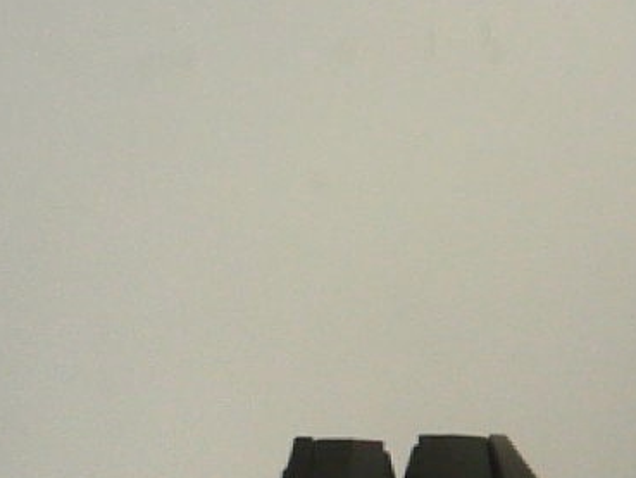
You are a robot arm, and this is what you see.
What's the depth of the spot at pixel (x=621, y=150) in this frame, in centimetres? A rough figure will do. 79
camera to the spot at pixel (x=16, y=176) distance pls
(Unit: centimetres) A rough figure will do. 87
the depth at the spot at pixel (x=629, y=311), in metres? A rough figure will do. 0.78
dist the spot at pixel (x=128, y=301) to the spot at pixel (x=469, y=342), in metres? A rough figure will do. 0.33
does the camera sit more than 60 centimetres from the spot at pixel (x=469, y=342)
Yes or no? yes
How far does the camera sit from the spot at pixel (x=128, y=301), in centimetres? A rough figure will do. 85
